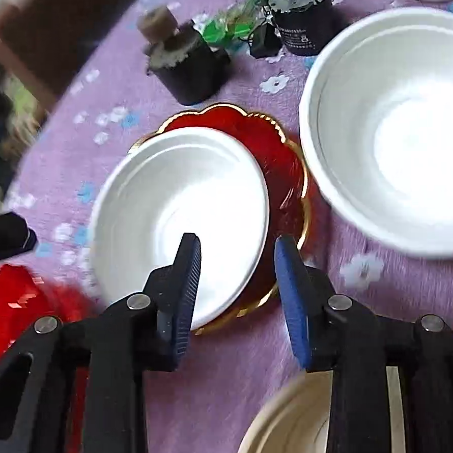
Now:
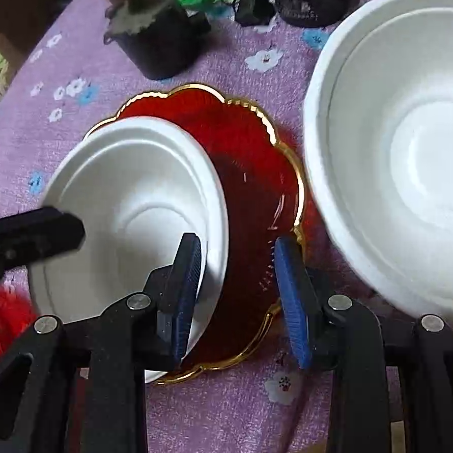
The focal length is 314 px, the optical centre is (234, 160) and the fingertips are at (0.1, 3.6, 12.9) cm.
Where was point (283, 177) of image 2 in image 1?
[292, 169]
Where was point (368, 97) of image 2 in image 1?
[350, 102]
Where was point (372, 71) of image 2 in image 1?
[351, 81]
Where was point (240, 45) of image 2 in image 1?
[255, 73]
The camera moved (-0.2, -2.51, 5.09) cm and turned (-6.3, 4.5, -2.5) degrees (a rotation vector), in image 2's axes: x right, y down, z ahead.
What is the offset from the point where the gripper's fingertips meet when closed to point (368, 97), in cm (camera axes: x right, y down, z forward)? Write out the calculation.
Same point in image 1: (350, 102)
Lens distortion: large, but it has little effect on this depth
Without the rotation = (350, 102) rotated by (6.3, -4.5, 2.5) degrees = (328, 72)
Parallax in x = 328 - 368 = -40 px
Pixels from centre = 328 - 234 = 94 px
Depth = (focal length * move right - pixels from centre * move ahead) / parallax = (314 * (-0.2) - 94 * 5.09) / (-40) = (-62.8 - 478.46) / (-40) = -541.26 / (-40) = 13.5 cm
Right of the camera ~ 6.3 cm
Down from the camera ~ -2.9 cm
Offset = (right, down, depth) - fingertips = (6.3, -2.9, 13.5) - (0.1, 3.6, 12.9) = (6.2, -6.5, 0.6) cm
If I closed now, would that point be between the fingertips? no
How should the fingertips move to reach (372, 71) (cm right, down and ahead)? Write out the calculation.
Same point in image 1: (351, 81)
Lens distortion: large, but it has little effect on this depth
Without the rotation = (351, 81) rotated by (6.3, -4.5, 2.5) degrees = (331, 51)
Parallax in x = 331 - 372 = -41 px
Pixels from centre = 331 - 234 = 97 px
Depth = (focal length * move right - pixels from centre * move ahead) / parallax = (314 * (-0.2) - 97 * 5.09) / (-41) = (-62.8 - 493.73) / (-41) = -556.53 / (-41) = 13.6 cm
Right of the camera ~ 6.6 cm
Down from the camera ~ -4.3 cm
Offset = (right, down, depth) - fingertips = (6.6, -4.3, 13.6) - (0.1, 3.6, 12.9) = (6.5, -7.9, 0.7) cm
If I closed now, would that point be between the fingertips? no
